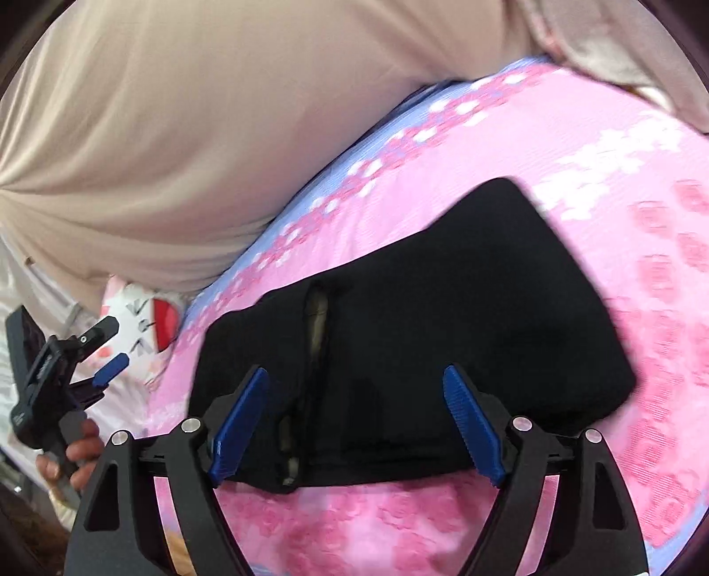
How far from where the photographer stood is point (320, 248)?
1.043 ft

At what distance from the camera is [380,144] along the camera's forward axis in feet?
1.242

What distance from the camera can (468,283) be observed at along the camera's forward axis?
0.150m

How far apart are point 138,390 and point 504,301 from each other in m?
1.172

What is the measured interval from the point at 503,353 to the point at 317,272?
20.7cm

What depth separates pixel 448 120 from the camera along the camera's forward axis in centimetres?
28.4

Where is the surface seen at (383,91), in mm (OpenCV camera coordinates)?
(47, -363, 382)

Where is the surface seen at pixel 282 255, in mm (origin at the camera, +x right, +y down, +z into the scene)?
(-114, -64, 407)

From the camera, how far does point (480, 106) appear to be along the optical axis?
250 millimetres

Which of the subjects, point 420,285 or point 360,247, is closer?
point 420,285

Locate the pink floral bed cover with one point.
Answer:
(598, 146)

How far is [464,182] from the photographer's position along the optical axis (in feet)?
0.646

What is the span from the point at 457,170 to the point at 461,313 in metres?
0.143

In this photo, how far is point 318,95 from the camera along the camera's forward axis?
355mm

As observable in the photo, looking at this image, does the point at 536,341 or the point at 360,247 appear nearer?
the point at 536,341

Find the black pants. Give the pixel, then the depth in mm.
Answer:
(421, 310), 164 mm

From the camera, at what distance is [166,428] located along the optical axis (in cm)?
42.5

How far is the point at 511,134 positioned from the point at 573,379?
8.33 inches

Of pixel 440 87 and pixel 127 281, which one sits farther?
pixel 127 281

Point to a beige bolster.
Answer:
[155,133]
